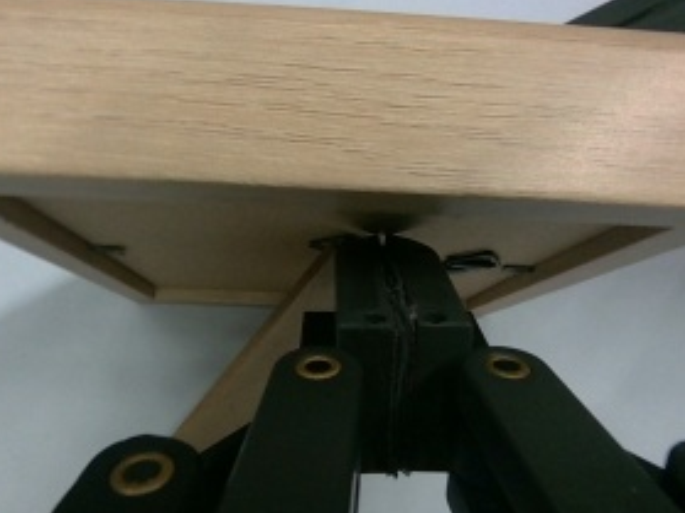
the camera and the surface at (281, 389) less than 3 centimeters apart? (Y/N)
=> N
Find the depth of the surface at (524, 256).
=> approximately 11.7 centimeters
What depth would a depth sensor at the camera report for the surface at (450, 99)?
=> approximately 7.1 centimeters
Distance of the surface at (60, 413) from camera < 8 centimeters? (Y/N)
=> N
How far away does the surface at (403, 114) sit from the point where this was shot?
=> approximately 7.0 centimeters
Could you check if the surface at (308, 165) is closer to the camera than 5 centimeters? (Y/N)
=> N
